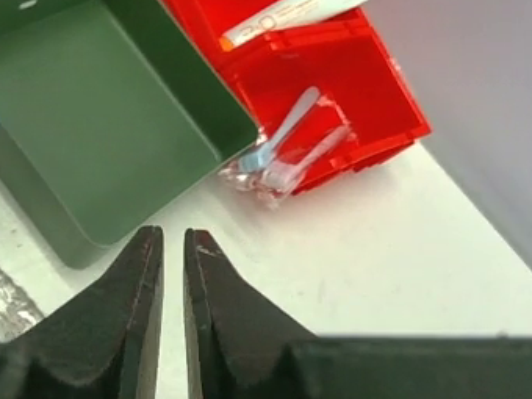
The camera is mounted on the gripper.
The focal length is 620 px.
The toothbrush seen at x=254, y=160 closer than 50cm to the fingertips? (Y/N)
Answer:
Y
